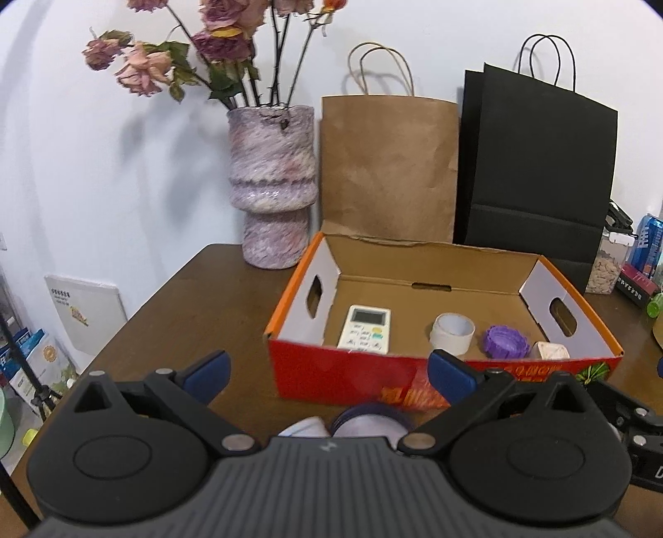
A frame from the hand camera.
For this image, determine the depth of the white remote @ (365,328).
12.6 inches.

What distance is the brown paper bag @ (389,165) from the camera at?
16.7 inches.

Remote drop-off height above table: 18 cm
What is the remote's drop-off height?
The remote's drop-off height is 18 cm above the table.

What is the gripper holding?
The gripper doesn't appear to be holding anything.

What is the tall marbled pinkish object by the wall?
A vase

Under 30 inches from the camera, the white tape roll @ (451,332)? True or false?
True.

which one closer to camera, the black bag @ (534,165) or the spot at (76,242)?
The black bag @ (534,165).

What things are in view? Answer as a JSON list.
["vase with flowers", "brown paper bag", "black bag", "cardboard box", "white remote", "roll of white tape", "purple ridged object", "table", "gripper"]

